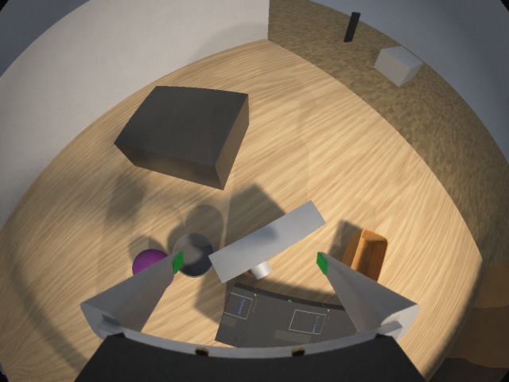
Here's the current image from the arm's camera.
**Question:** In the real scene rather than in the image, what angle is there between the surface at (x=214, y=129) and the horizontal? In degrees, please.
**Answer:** 0 degrees

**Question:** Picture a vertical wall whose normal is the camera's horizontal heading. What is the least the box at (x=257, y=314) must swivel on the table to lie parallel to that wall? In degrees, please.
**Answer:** 17 degrees

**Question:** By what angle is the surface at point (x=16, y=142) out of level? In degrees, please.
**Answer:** 90 degrees

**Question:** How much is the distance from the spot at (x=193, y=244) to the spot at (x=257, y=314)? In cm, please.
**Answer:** 14.7 cm

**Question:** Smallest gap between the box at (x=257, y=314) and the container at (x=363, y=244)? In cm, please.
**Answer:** 3.7 cm

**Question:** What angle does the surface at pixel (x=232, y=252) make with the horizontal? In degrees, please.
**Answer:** 0 degrees

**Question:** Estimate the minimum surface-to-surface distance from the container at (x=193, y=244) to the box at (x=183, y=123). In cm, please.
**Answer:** 8.5 cm

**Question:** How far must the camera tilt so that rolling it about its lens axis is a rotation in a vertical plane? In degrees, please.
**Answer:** 67 degrees

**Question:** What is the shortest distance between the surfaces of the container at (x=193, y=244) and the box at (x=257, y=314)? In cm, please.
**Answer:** 3.7 cm

